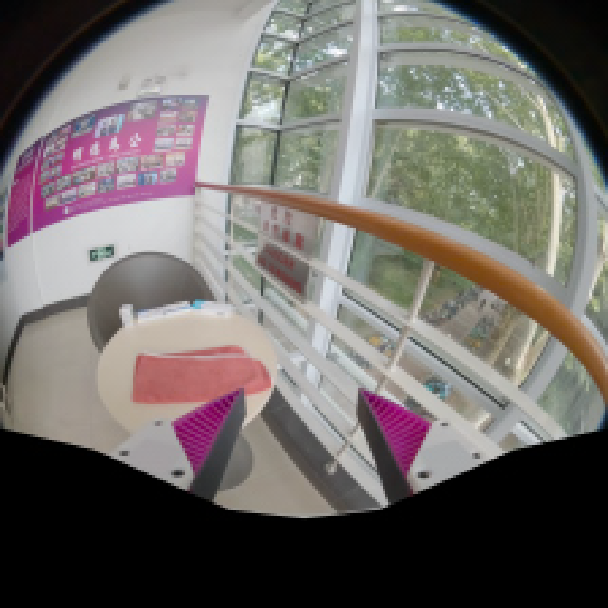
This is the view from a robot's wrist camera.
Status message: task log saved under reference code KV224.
camera to the spot at (416, 223) distance pls
Reply in plain English.
Answer:
Its depth is about 4 feet.
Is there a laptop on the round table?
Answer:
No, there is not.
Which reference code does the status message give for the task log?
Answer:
The reference code given is KV224.
Tell me the distance from the camera to the dark grey chair at (115, 305). Reply in plain English.
Answer:
Looks like 3 feet.
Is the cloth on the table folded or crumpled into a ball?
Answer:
Folded
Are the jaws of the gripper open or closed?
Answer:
The gripper is open.
distance the spot at (158, 145) and the wooden-brown handrail at (408, 234)
Reply in plain English.
Answer:
About 8 feet apart.
